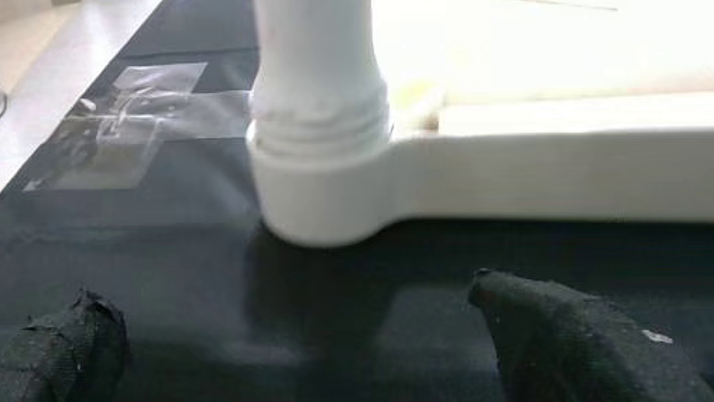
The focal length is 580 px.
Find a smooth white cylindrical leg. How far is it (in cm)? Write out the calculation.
Pixel: (319, 133)
Endpoints: (257, 77), (378, 71)
Size in the image = √((378 − 257)² + (77 − 71)²) = 121 px
True size ≈ 4.5 cm
Distance from the camera = focal length × true size ÷ size in the image = 580 × 4.5 ÷ 121 = 21.6 cm
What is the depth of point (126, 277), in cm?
23.3
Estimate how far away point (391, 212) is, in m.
0.239
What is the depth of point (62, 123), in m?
0.358
